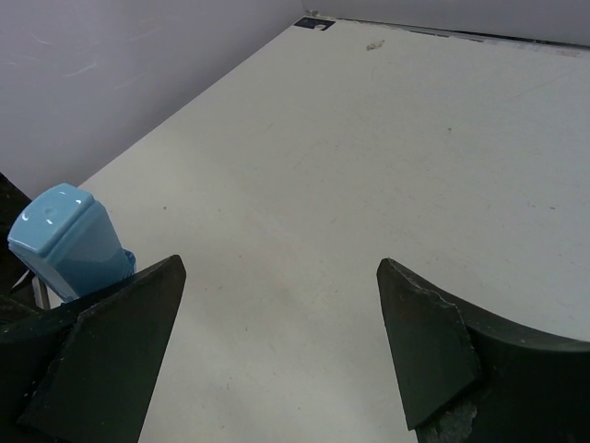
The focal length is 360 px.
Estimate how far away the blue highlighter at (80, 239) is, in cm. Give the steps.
True size ≈ 2.5 cm
Edge pixels: (41, 279), (107, 213)
Size in pixels = √((107 − 41)² + (279 − 213)²) = 93 px
Distance from the camera = focal length × true size / size in pixels = 360 × 2.5 / 93 = 9.7 cm
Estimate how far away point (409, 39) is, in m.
0.584
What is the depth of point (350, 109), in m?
0.526
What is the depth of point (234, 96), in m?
0.683
